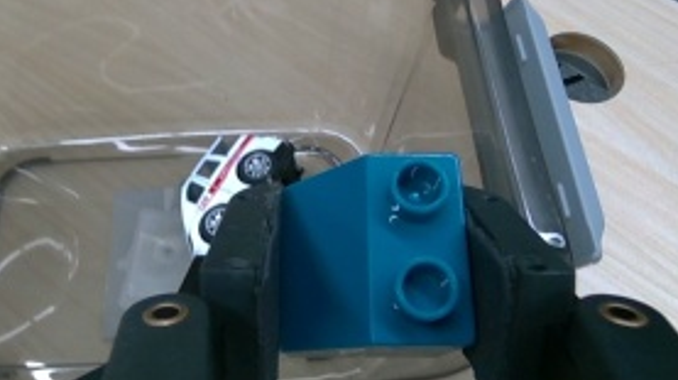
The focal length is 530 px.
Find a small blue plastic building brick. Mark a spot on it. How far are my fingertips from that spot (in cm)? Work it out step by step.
Where the fingertips would meet: pixel (359, 222), depth ≈ 11.2 cm
Small blue plastic building brick: pixel (373, 261), depth ≈ 8.2 cm
Ahead = object depth - fingertip depth = 8.2 - 11.2 = -3.0 cm
Right of the fingertips ≈ 0.0 cm
Down from the fingertips ≈ 0.4 cm
Distance = √(ahead² + right² + down²) = √((-3.0)² + 0.0² + 0.4²) = 3.0 cm
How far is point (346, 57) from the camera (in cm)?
29.9
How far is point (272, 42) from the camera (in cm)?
30.2
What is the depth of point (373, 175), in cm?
8.5
